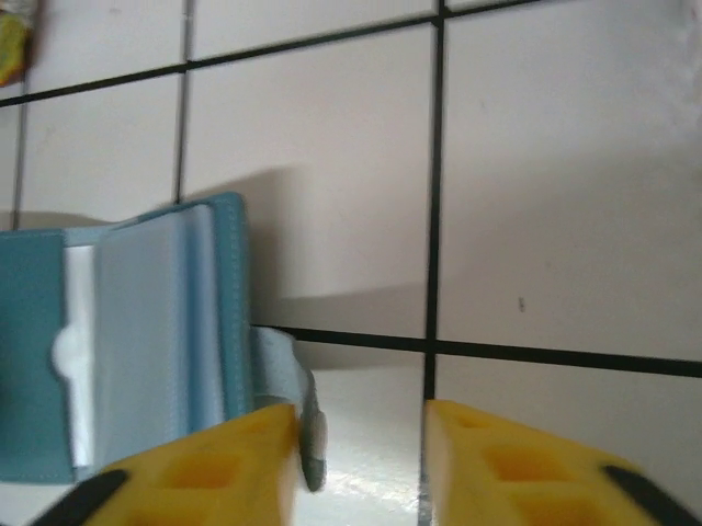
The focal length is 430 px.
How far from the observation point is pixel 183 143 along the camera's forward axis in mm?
167

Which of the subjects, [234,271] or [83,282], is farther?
[83,282]

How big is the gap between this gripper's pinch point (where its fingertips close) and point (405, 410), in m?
0.039

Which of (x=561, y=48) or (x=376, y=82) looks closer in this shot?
(x=561, y=48)

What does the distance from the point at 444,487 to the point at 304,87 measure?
129 mm

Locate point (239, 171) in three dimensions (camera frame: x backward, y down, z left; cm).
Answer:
(-15.7, -3.5, 4.0)

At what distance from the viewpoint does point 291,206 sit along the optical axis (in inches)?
5.81

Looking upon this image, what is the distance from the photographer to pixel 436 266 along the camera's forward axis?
0.420ft

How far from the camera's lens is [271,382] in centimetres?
12.9

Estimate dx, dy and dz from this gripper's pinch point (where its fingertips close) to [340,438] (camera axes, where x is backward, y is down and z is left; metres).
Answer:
(-0.043, 0.020, 0.005)

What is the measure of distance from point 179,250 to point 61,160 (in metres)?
0.103

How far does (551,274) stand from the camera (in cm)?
11.6

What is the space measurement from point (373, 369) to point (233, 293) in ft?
0.160

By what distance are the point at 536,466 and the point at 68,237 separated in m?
0.188

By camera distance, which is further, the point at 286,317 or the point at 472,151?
the point at 286,317

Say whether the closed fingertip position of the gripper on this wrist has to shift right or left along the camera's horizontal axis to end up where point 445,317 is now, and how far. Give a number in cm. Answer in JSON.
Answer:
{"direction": "right", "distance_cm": 2.6}

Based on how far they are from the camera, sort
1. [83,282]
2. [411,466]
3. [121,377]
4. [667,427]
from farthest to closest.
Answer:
1. [83,282]
2. [121,377]
3. [411,466]
4. [667,427]

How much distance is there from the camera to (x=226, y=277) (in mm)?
134

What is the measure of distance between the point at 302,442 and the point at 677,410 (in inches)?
3.55

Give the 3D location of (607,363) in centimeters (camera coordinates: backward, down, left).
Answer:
(-11.0, 2.4, -6.6)

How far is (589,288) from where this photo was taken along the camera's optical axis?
0.369 feet

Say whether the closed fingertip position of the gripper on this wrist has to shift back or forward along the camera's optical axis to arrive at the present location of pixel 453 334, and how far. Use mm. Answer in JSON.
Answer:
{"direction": "forward", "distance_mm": 32}

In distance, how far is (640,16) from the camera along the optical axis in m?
0.111

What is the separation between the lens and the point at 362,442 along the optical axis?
0.133 m

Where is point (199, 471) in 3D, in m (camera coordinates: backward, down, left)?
(-0.072, 0.034, 0.025)

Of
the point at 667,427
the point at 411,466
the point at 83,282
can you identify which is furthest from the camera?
the point at 83,282
